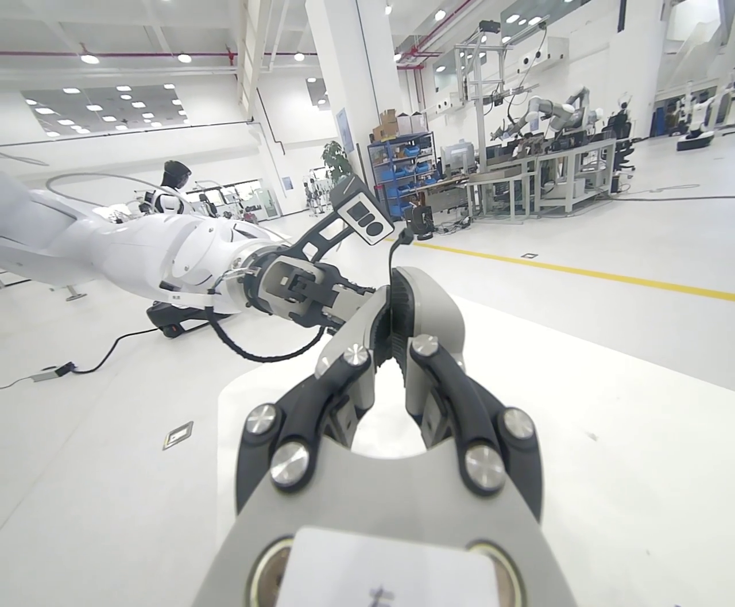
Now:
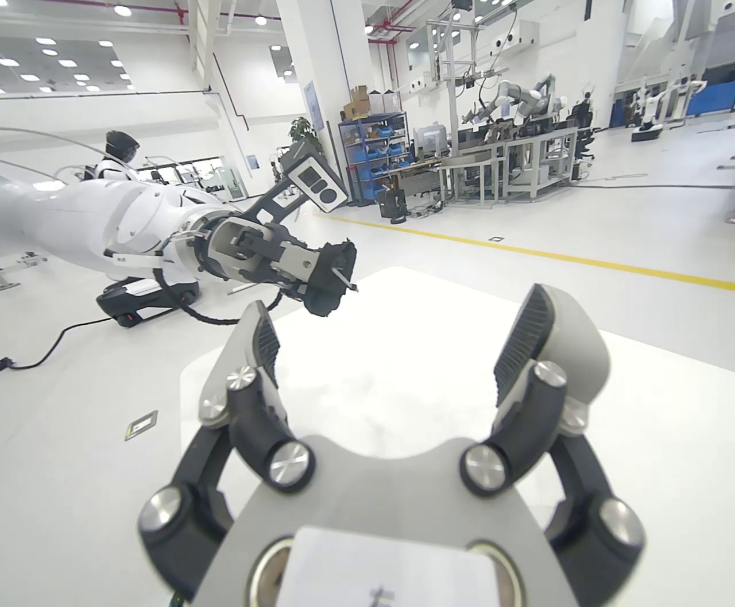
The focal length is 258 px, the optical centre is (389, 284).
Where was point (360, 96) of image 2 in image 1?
[388, 119]
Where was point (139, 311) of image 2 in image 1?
[182, 323]
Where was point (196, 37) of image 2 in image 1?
[242, 75]
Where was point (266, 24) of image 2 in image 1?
[304, 59]
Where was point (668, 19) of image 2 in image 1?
[713, 22]
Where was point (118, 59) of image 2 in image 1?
[177, 98]
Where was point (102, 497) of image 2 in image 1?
[139, 506]
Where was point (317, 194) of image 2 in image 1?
[363, 228]
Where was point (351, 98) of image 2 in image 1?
[380, 121]
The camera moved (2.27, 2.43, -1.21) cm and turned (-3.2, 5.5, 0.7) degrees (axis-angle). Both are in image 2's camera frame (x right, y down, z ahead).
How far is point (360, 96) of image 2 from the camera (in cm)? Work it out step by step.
In image 1: (388, 119)
Lens distortion: small
With the camera's turn undone = (388, 119) rotated by (3.2, -5.5, -0.7) degrees = (360, 97)
Parallax in y = 97 − 96 = 1 px, too small to triangulate
Depth by eye ≈ 431.9 cm
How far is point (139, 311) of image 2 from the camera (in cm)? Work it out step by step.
In image 1: (182, 323)
Lens distortion: small
With the camera's turn undone = (182, 323) rotated by (3.2, -5.5, -0.7) degrees = (140, 314)
Parallax in y = 314 − 311 = 3 px, too small to triangulate
Depth by eye ≈ 237.8 cm
